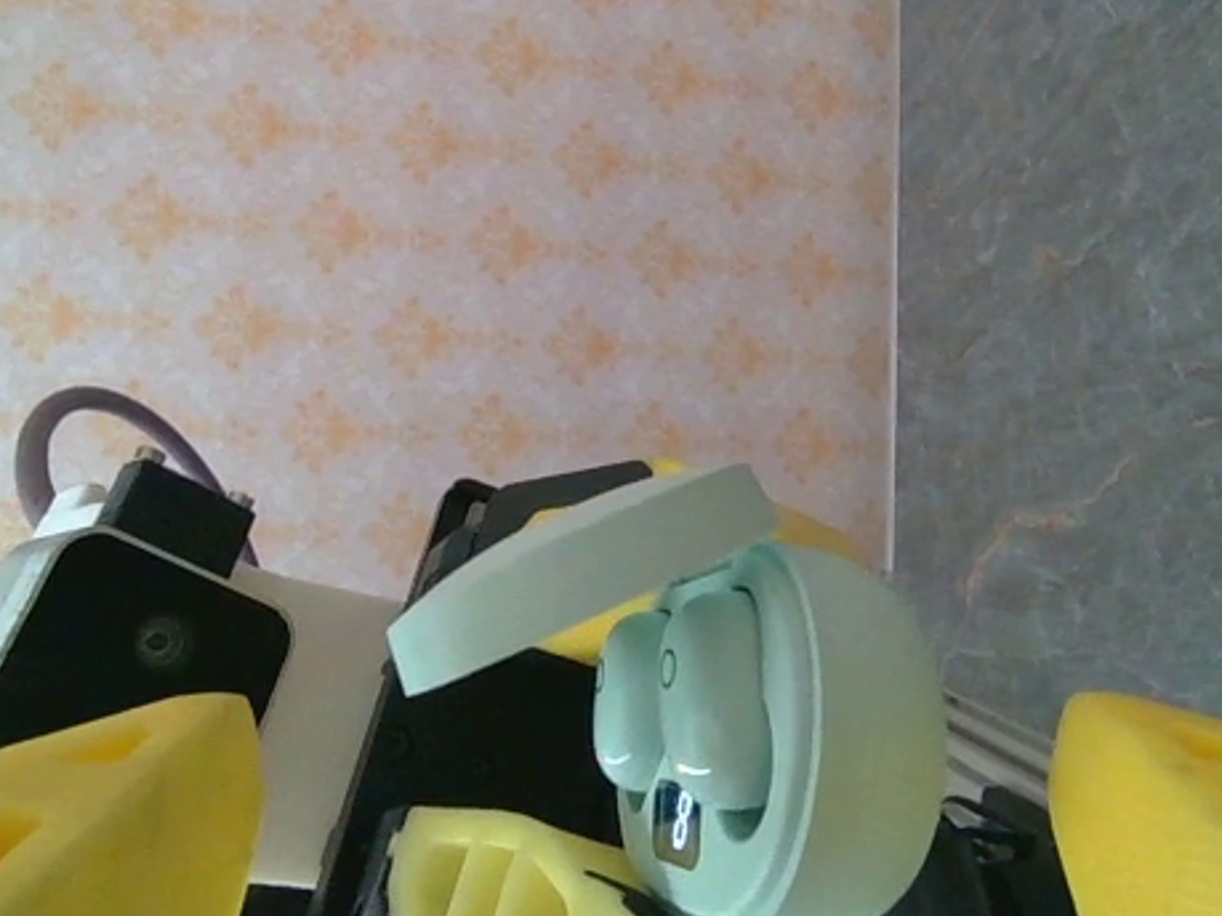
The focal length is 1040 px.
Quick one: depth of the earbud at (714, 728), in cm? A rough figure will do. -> 10 cm.
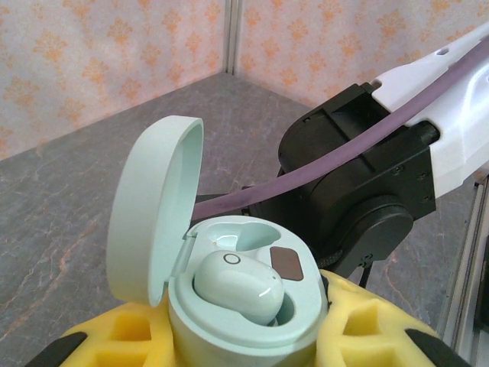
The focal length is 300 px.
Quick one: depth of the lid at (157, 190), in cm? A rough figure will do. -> 7 cm.
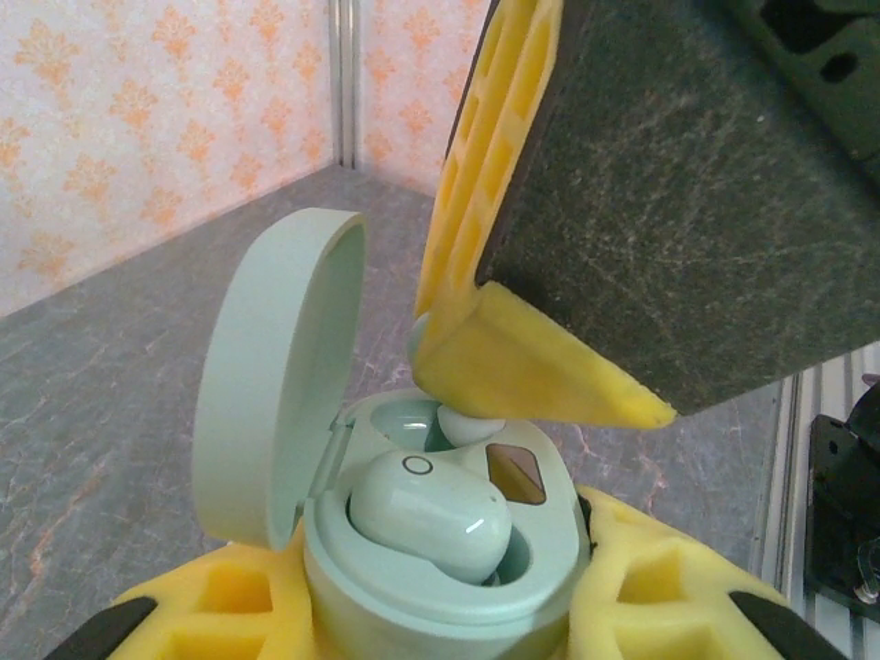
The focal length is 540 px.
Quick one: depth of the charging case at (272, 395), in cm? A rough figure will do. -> 5 cm.
